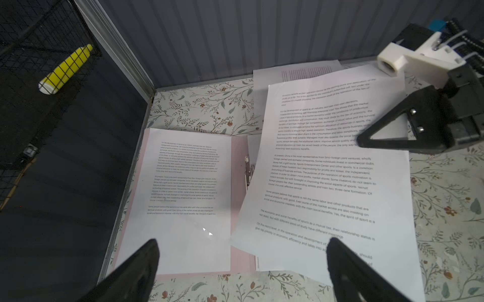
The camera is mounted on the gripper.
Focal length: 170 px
Please state where the page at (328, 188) is relative to the camera as three numbers (x, y, z) in cm, using axes x right, y down, z forward.
(12.4, 4.9, 24.4)
how far away is the pale pink folder from the gripper's fingertips in x, y and z? use cm and camera axes x right, y down, z forward, measuring from the fingertips.
(0.2, 16.0, 25.5)
